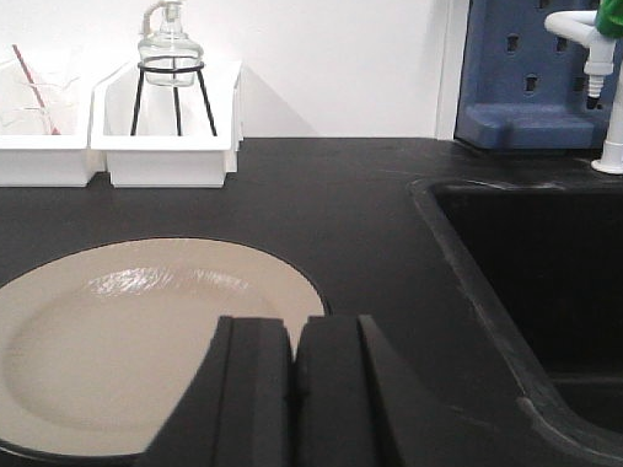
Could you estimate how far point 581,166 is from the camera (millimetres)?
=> Roughly 784 millimetres.
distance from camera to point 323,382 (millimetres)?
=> Roughly 98 millimetres.
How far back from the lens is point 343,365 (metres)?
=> Roughly 0.102 metres.
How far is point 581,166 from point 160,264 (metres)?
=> Roughly 0.570 metres.
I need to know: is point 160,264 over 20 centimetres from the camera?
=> Yes.
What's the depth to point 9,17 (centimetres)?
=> Roughly 81.8 centimetres.
